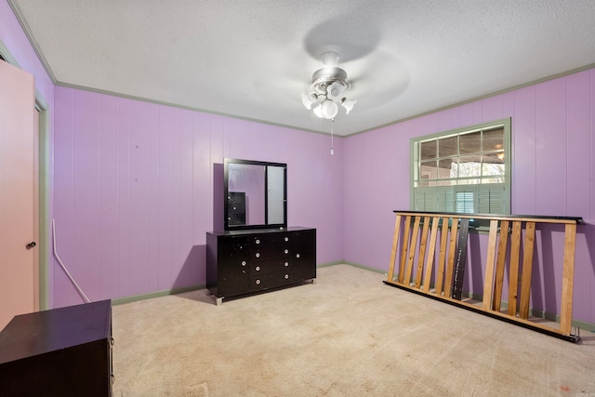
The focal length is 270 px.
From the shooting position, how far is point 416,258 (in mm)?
3906

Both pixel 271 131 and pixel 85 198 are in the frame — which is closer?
pixel 85 198

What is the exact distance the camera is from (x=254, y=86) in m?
3.00

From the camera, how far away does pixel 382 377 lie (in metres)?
1.86

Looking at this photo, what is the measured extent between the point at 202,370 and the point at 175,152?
2.62 m

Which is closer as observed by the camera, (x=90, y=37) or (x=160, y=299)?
(x=90, y=37)

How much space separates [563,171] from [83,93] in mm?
5102

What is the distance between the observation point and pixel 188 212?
12.1ft

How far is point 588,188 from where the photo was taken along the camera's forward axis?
252cm

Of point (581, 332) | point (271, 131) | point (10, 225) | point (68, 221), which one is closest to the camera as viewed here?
point (10, 225)

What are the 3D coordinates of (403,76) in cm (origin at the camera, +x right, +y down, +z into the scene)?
(109, -124, 277)

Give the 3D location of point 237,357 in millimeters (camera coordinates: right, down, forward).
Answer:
(-465, 1234, 2104)

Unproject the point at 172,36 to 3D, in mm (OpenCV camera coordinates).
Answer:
(-969, -1254, 2102)

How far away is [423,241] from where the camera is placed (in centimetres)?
369

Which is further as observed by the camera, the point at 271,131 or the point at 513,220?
the point at 271,131

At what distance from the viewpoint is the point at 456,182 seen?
11.7 feet

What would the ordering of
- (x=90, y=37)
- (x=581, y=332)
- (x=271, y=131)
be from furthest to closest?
(x=271, y=131) → (x=581, y=332) → (x=90, y=37)

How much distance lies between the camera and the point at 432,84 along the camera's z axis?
2.94 m

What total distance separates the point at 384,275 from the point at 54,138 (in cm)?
463

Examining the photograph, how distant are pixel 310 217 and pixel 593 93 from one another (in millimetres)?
3645

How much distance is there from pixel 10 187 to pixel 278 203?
3.00 meters

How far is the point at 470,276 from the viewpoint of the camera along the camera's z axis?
3354mm

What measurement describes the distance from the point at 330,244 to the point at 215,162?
101 inches
